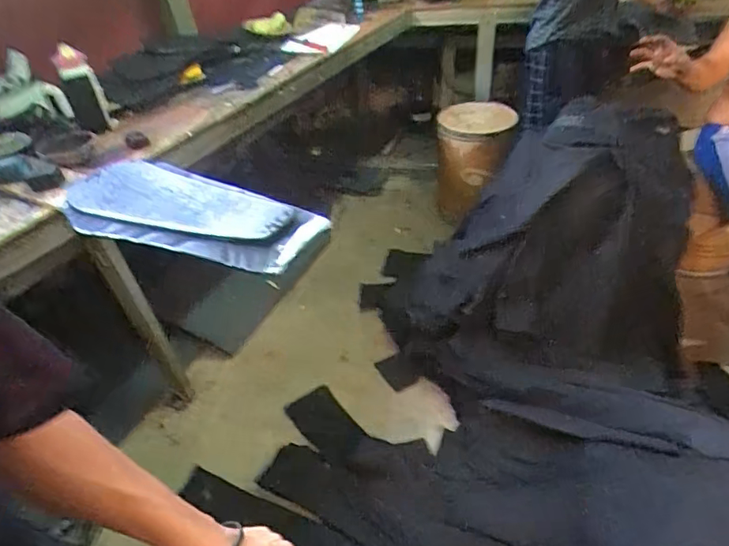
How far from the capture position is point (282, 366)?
6.097 feet

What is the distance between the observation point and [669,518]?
103.9 centimetres

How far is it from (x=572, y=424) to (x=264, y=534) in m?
1.077

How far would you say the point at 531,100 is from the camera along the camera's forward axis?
1.958 meters

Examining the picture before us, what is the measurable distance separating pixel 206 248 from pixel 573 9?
1676 millimetres

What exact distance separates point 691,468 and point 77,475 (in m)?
1.159

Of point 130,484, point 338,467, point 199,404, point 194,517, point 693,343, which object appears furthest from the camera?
point 693,343

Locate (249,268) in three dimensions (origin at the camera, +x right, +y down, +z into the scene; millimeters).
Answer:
(-199, -7, 873)

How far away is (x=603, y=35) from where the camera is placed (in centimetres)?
225.4

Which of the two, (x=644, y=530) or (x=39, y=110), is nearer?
(x=644, y=530)

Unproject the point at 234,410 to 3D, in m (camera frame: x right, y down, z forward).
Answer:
(-0.432, 0.457, 1.677)

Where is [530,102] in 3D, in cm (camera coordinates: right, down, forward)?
(65.1, -66.8, 198.7)

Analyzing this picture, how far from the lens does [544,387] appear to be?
1563 millimetres

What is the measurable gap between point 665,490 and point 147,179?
4.302ft

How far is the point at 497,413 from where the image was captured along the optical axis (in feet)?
5.166

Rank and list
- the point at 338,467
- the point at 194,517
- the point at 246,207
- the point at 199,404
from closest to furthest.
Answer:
1. the point at 194,517
2. the point at 246,207
3. the point at 338,467
4. the point at 199,404

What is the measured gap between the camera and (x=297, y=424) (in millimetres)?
1629

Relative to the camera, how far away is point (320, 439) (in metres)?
1.595

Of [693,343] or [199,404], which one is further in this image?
[693,343]

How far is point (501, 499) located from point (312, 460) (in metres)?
0.566

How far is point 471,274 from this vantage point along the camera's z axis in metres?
1.725

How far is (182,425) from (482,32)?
7.522ft

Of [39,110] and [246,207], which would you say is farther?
[39,110]
